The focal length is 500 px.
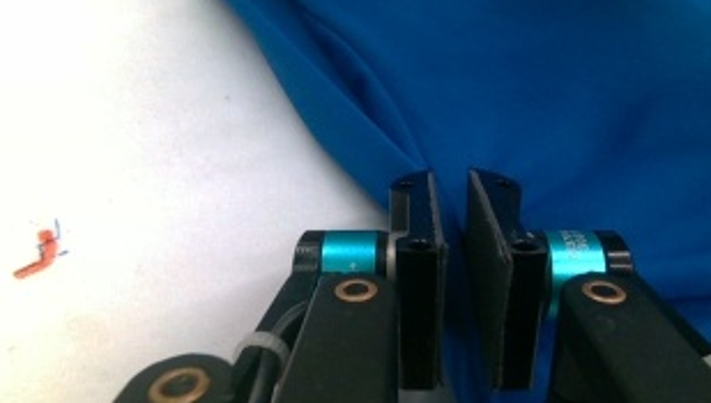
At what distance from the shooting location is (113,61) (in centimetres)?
14.4

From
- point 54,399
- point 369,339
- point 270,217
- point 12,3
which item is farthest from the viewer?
point 12,3

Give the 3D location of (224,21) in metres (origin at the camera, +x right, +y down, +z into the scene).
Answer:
(-0.038, -0.053, 0.152)

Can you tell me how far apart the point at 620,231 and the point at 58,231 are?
124 millimetres

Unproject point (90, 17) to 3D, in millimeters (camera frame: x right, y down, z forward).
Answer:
(-76, -53, 154)

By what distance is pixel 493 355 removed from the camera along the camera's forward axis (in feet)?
0.275

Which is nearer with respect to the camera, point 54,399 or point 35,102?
point 54,399

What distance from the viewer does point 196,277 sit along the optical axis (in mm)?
111

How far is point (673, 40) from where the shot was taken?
0.148 metres

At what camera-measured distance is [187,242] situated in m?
0.115

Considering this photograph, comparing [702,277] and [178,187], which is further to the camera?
[178,187]

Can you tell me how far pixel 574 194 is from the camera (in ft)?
0.364

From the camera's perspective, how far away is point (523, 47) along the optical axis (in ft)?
0.462

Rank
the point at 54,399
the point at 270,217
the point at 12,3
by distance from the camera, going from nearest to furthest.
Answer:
the point at 54,399
the point at 270,217
the point at 12,3

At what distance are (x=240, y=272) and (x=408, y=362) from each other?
4.5 centimetres

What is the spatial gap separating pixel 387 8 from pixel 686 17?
0.100 metres

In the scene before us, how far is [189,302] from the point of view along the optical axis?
10.7cm

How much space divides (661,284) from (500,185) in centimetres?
4.0

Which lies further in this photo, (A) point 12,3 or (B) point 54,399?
(A) point 12,3

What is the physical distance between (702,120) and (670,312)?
0.086m

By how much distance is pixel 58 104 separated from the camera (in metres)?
0.136

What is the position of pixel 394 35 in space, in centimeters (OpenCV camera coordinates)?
(1.1, -4.5, 13.7)

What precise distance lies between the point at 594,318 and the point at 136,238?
9.5 cm
